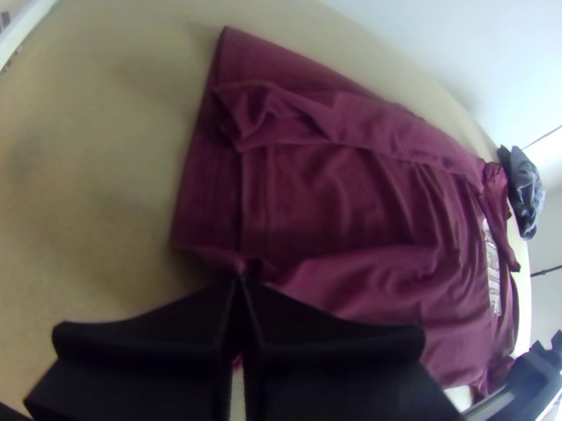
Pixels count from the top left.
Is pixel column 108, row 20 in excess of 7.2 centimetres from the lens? Yes.
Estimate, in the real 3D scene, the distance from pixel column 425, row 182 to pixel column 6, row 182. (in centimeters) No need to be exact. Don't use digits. Thirty-seven centimetres.
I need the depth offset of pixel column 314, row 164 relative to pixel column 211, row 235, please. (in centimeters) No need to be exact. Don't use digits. Five centimetres.
